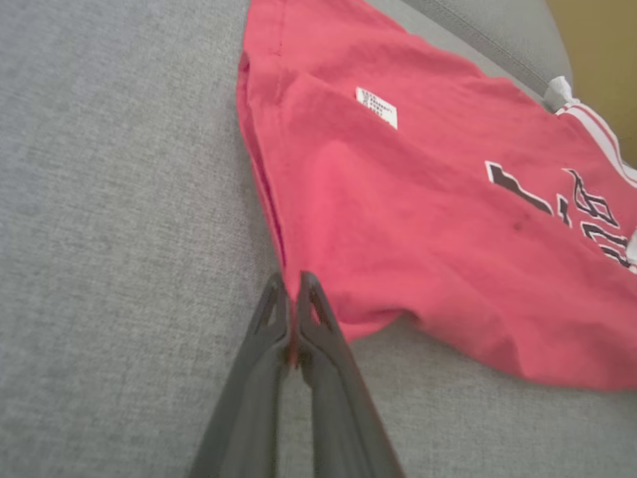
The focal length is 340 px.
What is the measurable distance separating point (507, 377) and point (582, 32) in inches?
30.81

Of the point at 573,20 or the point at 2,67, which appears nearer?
the point at 2,67

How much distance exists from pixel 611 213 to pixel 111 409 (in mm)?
337

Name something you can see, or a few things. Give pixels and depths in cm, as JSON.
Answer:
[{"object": "red garment", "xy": [437, 216], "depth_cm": 16.3}]

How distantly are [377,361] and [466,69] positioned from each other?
0.217 meters

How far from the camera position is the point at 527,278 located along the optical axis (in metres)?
0.166

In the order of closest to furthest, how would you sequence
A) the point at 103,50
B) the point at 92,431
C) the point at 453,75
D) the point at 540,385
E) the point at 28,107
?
the point at 92,431
the point at 28,107
the point at 103,50
the point at 540,385
the point at 453,75

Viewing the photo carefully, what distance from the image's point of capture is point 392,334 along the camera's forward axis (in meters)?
0.132

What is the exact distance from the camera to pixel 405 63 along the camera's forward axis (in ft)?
0.688

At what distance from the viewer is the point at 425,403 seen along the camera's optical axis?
129mm

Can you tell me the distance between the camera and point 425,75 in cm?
21.8

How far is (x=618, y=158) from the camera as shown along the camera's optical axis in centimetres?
31.5

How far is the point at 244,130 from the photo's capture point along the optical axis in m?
0.130

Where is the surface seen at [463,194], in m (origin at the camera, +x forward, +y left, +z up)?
(0.177, -0.073, 0.023)

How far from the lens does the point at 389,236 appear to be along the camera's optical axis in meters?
0.135

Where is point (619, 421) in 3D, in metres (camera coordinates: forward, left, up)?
(0.183, -0.164, -0.099)

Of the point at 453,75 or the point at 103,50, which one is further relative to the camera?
the point at 453,75

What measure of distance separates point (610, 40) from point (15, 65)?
0.832 metres
